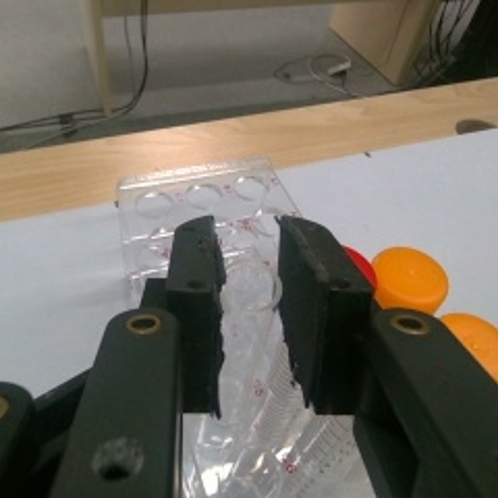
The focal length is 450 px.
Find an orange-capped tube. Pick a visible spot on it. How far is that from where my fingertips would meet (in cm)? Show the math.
Where the fingertips would meet: pixel (240, 257), depth ~ 11.2 cm
Orange-capped tube: pixel (409, 274), depth ~ 12.0 cm
Ahead = object depth - fingertip depth = 12.0 - 11.2 = 0.8 cm
Right of the fingertips ~ 4.6 cm
Down from the fingertips ~ 0.5 cm
Total distance = sqrt(ahead**2 + right**2 + down**2) = sqrt(0.8**2 + 4.6**2 + 0.5**2) = 4.7 cm
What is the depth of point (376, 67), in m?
1.87
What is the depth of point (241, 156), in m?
0.38
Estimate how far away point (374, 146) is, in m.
0.40
